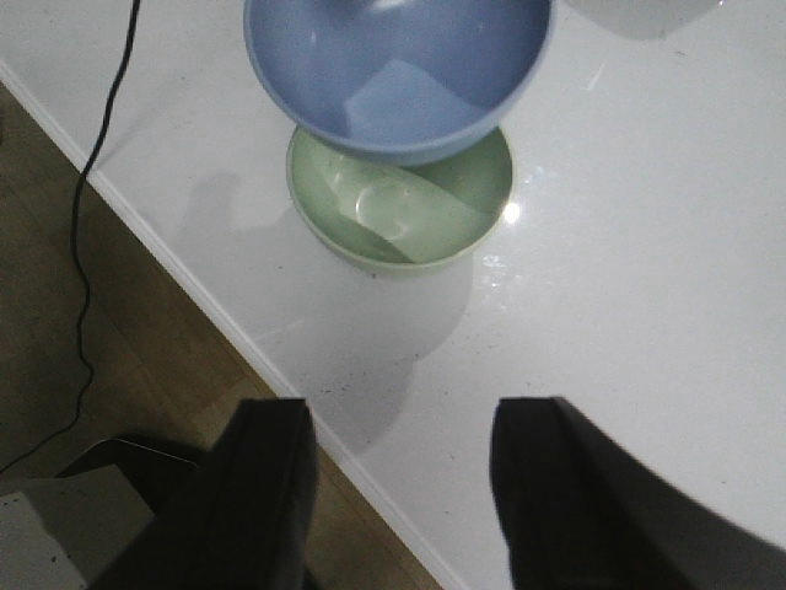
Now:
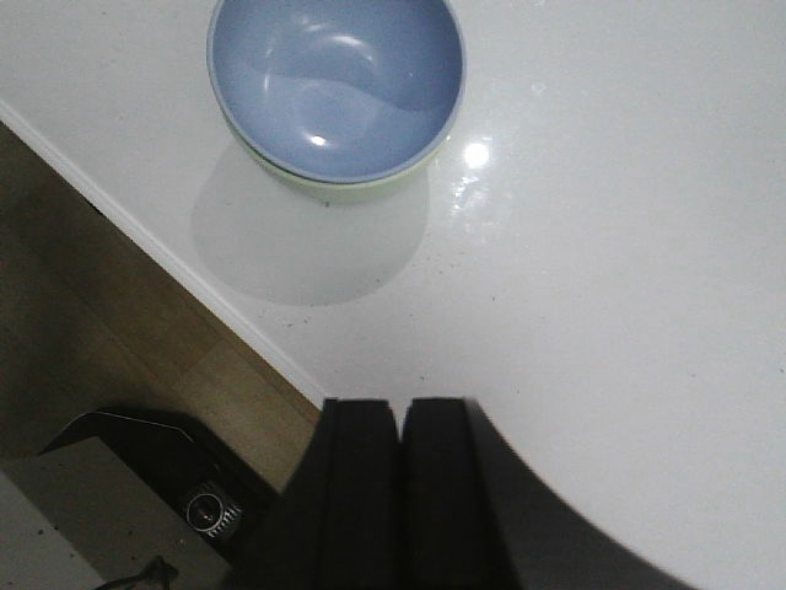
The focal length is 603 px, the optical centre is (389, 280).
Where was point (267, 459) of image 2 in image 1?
hidden
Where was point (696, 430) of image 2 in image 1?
hidden
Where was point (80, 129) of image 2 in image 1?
[151, 185]
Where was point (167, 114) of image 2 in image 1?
[232, 178]
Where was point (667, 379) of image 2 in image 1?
[696, 483]
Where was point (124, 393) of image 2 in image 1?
[145, 422]
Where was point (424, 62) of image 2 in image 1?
[478, 152]
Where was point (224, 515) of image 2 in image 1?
hidden
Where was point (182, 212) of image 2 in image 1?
[237, 271]
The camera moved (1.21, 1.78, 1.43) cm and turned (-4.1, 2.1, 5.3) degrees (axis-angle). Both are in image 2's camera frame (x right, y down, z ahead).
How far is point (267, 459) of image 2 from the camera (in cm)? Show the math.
Same point in image 1: hidden, so can't triangulate
Estimated depth ≈ 103.4 cm
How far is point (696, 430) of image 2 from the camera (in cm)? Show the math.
Same point in image 1: hidden, so can't triangulate
Estimated depth ≈ 33.4 cm
